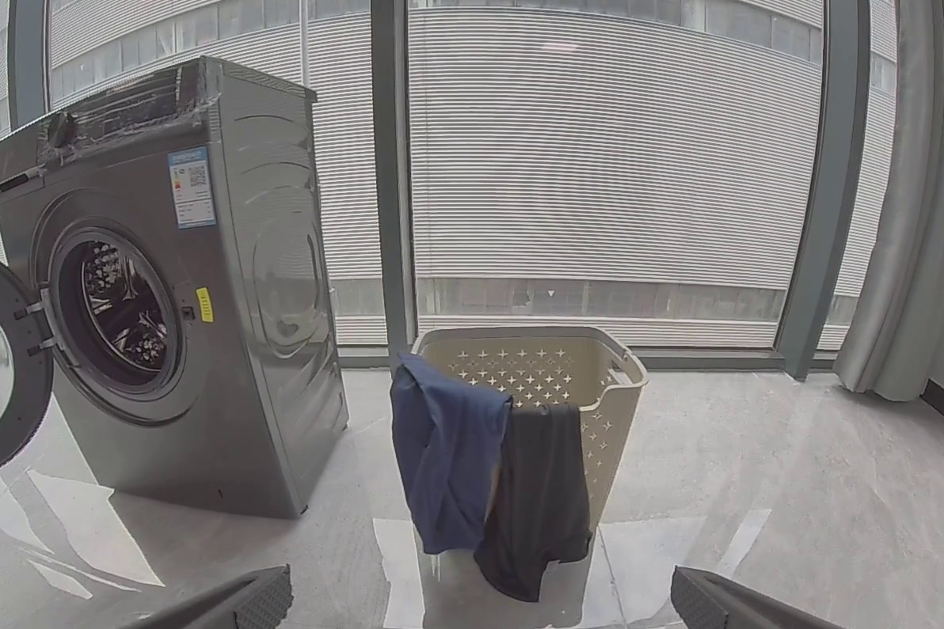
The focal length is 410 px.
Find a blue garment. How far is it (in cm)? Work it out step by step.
Pixel: (446, 422)
Endpoints: (394, 448), (492, 469)
Apparent size = √((492 - 394)² + (469 - 448)²) = 100 px
Real size ≈ 14.6 cm
Depth = focal length · real size / apparent size = 410 · 14.6 / 100 = 59.9 cm
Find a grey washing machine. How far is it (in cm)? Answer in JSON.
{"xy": [161, 215], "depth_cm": 49.8}
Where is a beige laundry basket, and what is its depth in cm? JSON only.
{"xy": [583, 367], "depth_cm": 83.8}
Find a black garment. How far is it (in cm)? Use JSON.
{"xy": [541, 511], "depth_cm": 62.6}
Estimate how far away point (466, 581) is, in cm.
68.1
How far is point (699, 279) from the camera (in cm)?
135.0
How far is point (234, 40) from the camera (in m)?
0.969
